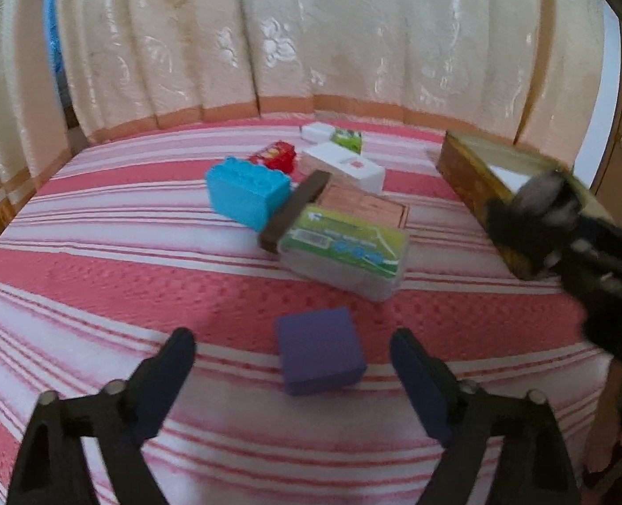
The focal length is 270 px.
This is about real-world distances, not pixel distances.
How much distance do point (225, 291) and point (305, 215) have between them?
0.238 ft

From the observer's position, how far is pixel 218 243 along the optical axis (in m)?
0.196

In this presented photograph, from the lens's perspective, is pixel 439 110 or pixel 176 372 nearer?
pixel 176 372

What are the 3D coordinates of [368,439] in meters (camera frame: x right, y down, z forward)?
(0.029, 0.089, 0.105)

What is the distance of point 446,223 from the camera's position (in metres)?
0.226

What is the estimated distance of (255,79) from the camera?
1.170 ft

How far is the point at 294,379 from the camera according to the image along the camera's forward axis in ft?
0.359

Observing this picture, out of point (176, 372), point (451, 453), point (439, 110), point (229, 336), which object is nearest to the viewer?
point (451, 453)

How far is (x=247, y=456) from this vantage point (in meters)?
0.097

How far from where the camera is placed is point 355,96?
1.275ft

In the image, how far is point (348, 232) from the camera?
0.169 meters

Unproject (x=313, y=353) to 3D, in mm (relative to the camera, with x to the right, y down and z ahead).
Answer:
(1, 46, 119)

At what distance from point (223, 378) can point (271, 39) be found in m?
0.413

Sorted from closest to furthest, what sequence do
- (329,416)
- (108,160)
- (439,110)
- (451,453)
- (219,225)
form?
1. (451,453)
2. (329,416)
3. (219,225)
4. (108,160)
5. (439,110)

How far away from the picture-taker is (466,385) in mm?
70

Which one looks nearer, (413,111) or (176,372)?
(176,372)

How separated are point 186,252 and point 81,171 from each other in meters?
0.337

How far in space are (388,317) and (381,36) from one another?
391mm

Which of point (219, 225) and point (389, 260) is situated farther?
point (219, 225)

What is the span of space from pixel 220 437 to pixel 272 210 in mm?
149

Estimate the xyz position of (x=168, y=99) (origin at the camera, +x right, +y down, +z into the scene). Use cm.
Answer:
(-24.0, -26.8, 36.4)

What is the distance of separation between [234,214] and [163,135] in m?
0.303

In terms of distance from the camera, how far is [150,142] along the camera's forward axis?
0.363m
